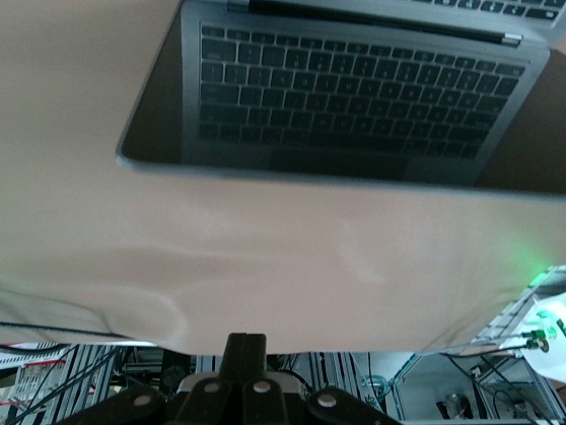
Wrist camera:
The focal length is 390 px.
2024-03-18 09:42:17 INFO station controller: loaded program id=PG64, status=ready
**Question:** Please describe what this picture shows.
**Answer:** The picture shows an open laptop with a dark keyboard near the top of a plain, pale surface, with cables, metal framework and a black gripper along the bottom edge.

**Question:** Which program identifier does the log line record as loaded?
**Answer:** PG64

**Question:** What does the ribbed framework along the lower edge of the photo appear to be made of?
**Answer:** It appears to be made of metal.

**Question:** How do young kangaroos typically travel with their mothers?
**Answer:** Young kangaroos are typically carried in their mother's pouch.

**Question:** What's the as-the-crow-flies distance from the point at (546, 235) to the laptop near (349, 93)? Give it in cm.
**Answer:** 40.6

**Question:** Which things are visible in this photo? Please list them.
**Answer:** Laptop keyboard, pale surface, cables, metal framework, black gripper

